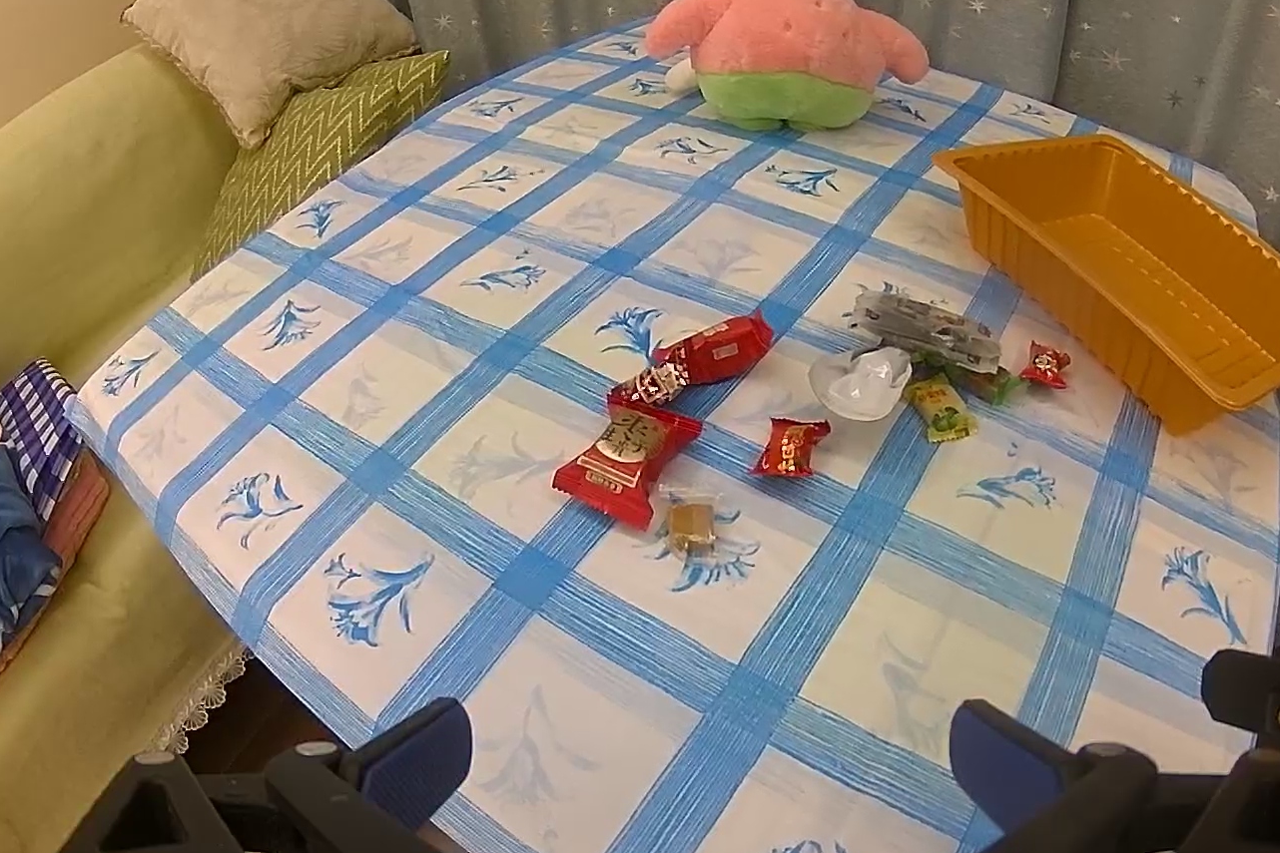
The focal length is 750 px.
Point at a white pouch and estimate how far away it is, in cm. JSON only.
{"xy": [860, 383], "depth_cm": 36.9}
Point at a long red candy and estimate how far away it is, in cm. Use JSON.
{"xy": [713, 355], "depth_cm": 39.7}
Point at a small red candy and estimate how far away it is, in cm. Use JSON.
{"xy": [790, 445], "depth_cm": 35.9}
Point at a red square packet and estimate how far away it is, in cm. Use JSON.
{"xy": [628, 458], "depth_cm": 34.5}
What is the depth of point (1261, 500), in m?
0.36
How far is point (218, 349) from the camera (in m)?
0.45
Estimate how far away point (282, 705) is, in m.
1.01
